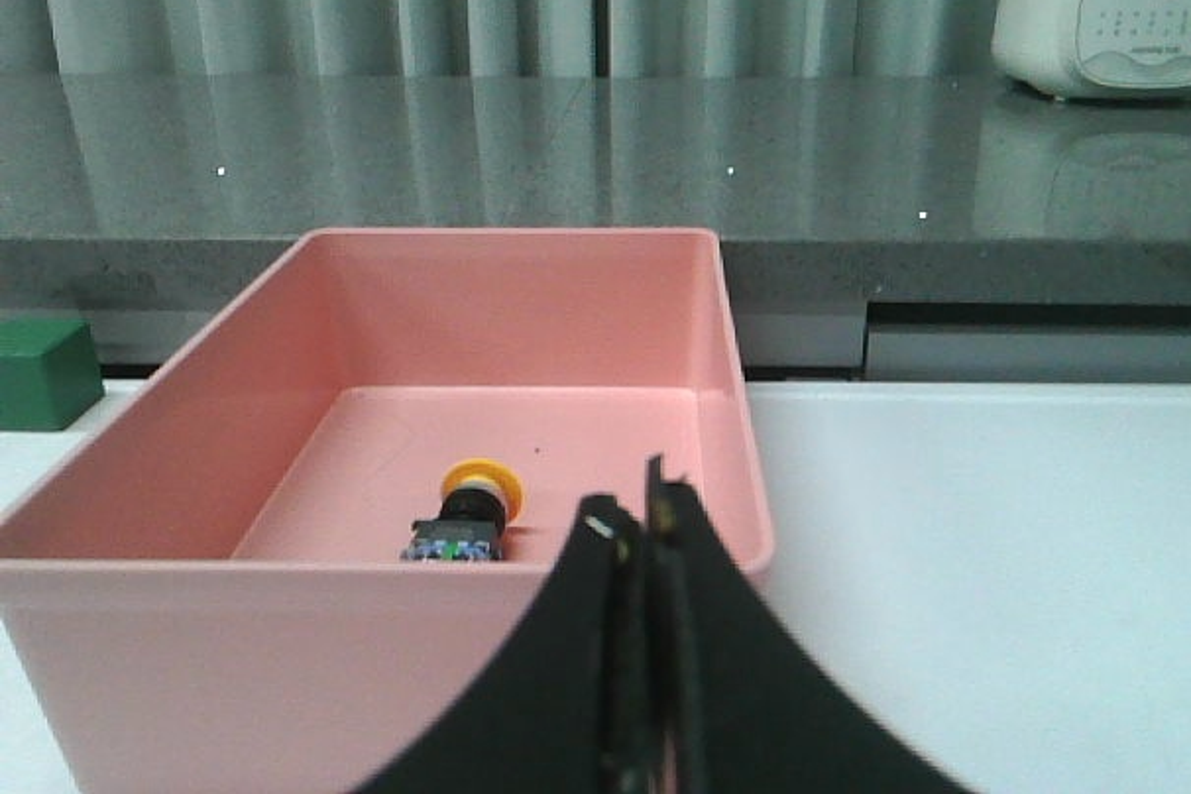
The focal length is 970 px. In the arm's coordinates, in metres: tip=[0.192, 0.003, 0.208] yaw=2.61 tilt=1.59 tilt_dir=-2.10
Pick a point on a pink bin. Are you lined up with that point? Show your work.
Pink bin: at (225, 631)
Spot straight below the gripper: below the picture
Gap right in the picture: about -0.127 m
Gap up in the picture: about 0.140 m
Picture right, in the arm's axes = (cos(yaw), sin(yaw)) = (cos(2.61), sin(2.61)) = (-0.862, 0.507)
Picture up, in the arm's axes = (-sin(yaw), cos(yaw)) = (-0.507, -0.862)
Move = gap right * picture right + gap up * picture up = -0.127 * (-0.862, 0.507) + 0.140 * (-0.507, -0.862) = (0.038, -0.185) m
New position = tip + move = (0.192, 0.003) + (0.038, -0.185) = (0.230, -0.182) m
Length of the move = sqrt(0.038^2 + (-0.185)^2) = 0.189 m
Lined up (within 0.02 m)? 0.189 >= 0.02, so no
